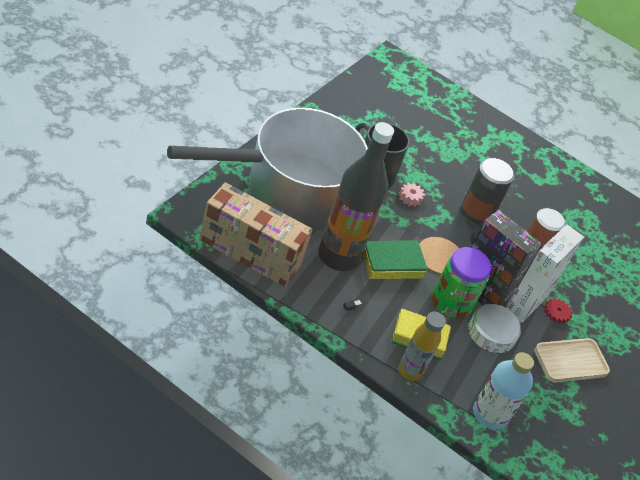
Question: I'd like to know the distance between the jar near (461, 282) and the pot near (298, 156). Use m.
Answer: 0.43 metres

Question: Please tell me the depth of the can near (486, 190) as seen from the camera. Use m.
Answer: 1.88 metres

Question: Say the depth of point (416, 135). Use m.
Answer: 2.09 metres

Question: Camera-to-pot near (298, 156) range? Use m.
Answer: 1.96 metres

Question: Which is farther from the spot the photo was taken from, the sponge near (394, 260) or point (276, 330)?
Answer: point (276, 330)

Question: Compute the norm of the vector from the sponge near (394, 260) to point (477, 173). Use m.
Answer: 0.24 metres

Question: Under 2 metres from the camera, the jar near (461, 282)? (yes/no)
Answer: yes

